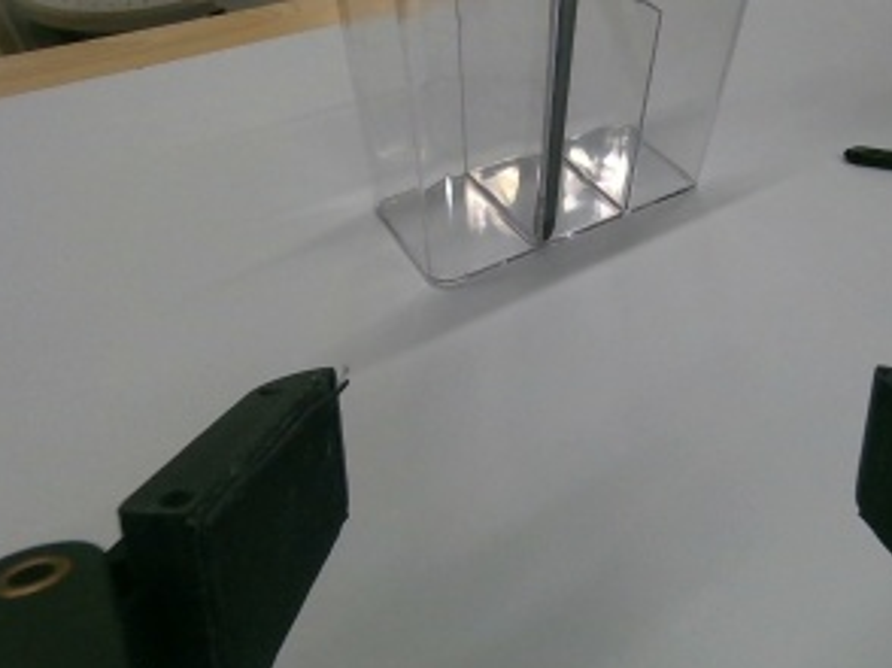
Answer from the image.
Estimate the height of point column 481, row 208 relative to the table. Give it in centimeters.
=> 3.0 centimeters
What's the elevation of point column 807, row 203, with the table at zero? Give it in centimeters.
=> 0.0 centimeters
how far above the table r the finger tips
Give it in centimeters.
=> 7.4 centimeters
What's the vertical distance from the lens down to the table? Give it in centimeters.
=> 16.6 centimeters
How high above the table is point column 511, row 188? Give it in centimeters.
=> 3.4 centimeters
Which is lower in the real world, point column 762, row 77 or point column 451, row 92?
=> point column 762, row 77
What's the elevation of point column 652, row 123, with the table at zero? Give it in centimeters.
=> 4.1 centimeters
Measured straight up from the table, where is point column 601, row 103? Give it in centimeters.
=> 5.6 centimeters
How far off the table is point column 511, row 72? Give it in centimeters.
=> 7.4 centimeters
